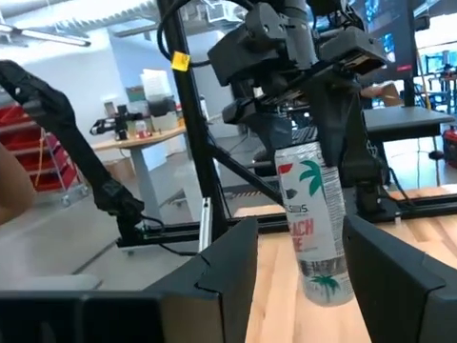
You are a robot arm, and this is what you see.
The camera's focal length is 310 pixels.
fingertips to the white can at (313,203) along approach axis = 16 cm
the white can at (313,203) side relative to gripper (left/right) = Right
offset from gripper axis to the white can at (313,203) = Right by 2 cm / down by 7 cm
